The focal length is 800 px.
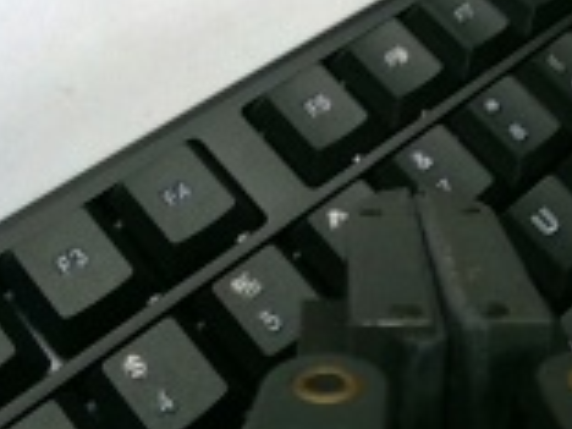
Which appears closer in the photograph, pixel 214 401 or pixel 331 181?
pixel 214 401

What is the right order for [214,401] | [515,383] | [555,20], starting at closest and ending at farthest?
[515,383] < [214,401] < [555,20]

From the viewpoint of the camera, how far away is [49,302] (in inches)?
4.53

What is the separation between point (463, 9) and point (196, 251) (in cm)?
7.1

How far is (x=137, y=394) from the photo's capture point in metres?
0.111

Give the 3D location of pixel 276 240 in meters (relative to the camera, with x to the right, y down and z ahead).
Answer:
(-0.001, 0.004, 0.128)

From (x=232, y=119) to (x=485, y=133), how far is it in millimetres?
44

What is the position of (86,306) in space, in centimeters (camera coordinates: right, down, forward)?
(-2.8, 1.3, 11.5)

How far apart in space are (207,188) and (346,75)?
35 mm

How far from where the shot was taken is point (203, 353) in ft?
0.379

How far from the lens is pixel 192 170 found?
0.418ft

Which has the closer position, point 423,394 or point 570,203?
point 423,394

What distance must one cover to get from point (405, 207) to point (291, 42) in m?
0.081

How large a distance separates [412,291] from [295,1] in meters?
0.110

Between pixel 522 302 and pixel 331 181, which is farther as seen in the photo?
pixel 331 181

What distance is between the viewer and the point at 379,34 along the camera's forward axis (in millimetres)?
145

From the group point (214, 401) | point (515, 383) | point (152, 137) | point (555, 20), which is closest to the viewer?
point (515, 383)

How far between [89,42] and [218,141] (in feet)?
0.161

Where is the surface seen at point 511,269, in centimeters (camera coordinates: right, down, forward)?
(2.4, 0.6, 8.4)

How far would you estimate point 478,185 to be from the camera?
0.434 feet

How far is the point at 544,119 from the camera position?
0.462 feet

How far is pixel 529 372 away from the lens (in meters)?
0.073

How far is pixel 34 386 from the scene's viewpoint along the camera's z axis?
11.3 centimetres
